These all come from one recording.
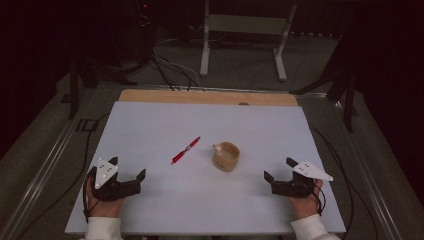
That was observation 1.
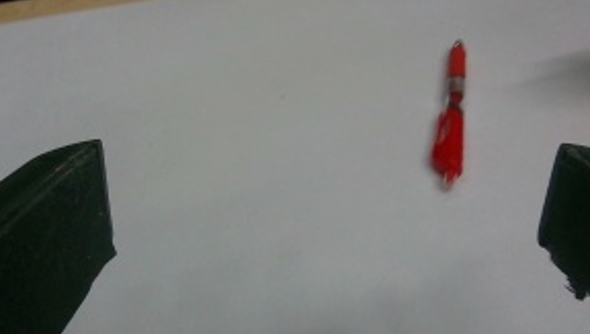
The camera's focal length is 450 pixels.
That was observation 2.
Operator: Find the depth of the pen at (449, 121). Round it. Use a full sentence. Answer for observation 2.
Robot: The pen at (449, 121) is at a depth of 10 inches.
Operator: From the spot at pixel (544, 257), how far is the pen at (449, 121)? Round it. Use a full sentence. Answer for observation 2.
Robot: The spot at pixel (544, 257) and the pen at (449, 121) are 3 inches apart.
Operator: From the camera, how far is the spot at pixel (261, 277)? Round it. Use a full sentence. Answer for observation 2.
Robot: Measured from the camera, the spot at pixel (261, 277) is 8 inches away.
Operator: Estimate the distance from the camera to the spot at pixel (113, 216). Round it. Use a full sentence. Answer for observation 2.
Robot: The spot at pixel (113, 216) has a depth from the camera of 9 inches.
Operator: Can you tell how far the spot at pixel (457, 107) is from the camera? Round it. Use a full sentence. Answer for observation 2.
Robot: Measured from the camera, the spot at pixel (457, 107) is 10 inches away.
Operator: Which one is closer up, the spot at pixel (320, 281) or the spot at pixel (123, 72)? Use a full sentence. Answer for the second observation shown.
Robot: For the spot at pixel (320, 281) versus the spot at pixel (123, 72), closer to the camera is the spot at pixel (320, 281).
